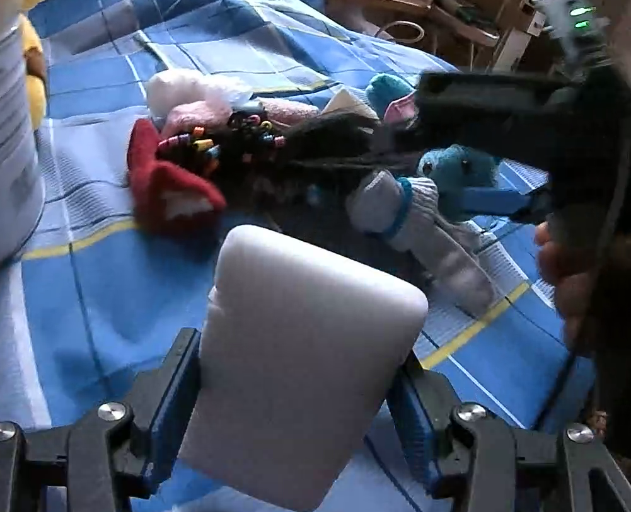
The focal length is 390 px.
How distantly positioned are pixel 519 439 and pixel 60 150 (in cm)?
32.6

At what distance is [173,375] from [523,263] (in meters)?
0.322

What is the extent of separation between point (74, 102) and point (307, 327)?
0.337 meters

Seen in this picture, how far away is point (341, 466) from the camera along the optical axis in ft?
0.367

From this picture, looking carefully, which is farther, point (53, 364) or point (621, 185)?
point (53, 364)

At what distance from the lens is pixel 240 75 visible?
0.403 m

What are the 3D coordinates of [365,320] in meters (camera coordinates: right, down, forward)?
(0.013, 0.017, 0.100)

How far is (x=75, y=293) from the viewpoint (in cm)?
18.7

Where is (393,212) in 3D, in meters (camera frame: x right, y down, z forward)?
(0.052, -0.029, 0.255)

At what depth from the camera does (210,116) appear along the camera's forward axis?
10.63 inches

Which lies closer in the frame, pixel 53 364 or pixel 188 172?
pixel 53 364

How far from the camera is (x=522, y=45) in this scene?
1809mm

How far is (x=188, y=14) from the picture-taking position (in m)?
0.467

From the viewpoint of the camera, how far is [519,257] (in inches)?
12.78

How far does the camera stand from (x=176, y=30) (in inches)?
17.85

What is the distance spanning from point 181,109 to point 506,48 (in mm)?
2157

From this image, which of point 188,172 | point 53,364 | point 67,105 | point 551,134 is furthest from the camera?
point 67,105

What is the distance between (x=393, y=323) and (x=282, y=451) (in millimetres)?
55

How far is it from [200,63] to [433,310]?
371 millimetres

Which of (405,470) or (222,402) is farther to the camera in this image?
(405,470)

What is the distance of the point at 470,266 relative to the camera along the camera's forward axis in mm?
266

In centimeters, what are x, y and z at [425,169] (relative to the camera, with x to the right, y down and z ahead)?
(8.4, -6.5, 28.0)

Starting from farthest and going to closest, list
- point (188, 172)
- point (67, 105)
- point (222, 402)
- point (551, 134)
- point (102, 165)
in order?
point (67, 105), point (102, 165), point (188, 172), point (551, 134), point (222, 402)
